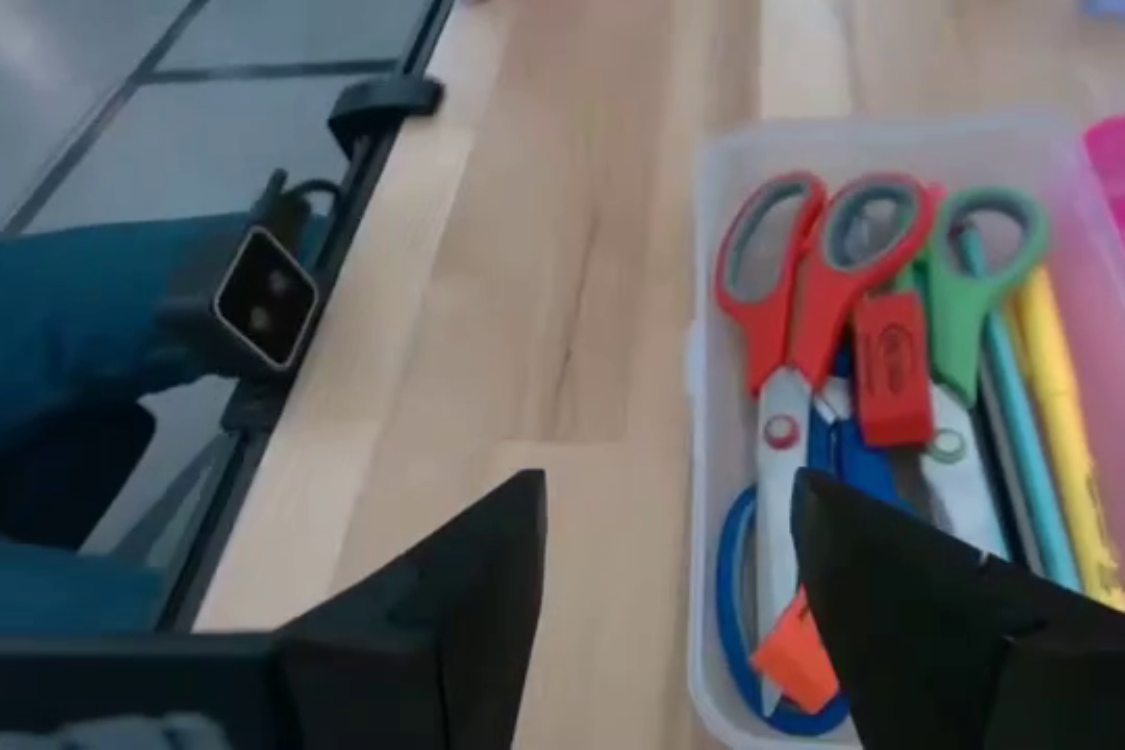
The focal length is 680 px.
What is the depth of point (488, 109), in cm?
34.8
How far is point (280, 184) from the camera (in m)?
0.280
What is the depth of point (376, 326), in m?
0.282
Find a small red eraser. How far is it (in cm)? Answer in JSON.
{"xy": [892, 369], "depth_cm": 20.8}
